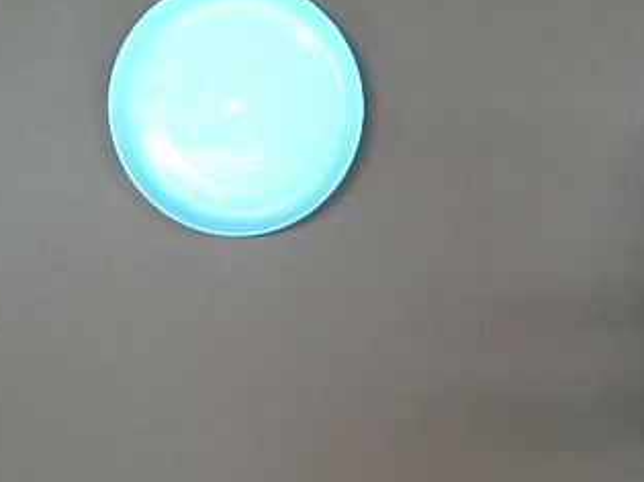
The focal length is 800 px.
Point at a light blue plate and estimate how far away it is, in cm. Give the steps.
Position in the image: (236, 82)
Endpoints: (109, 107), (362, 107)
Span in pixels = 362 - 109 = 253 px
Physical span ~ 18.5 cm
Distance = focal length * physical span / span in pixels = 800 * 18.5 / 253 = 58.5 cm
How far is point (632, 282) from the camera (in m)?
0.605
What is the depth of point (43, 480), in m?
0.620
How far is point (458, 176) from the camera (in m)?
0.597
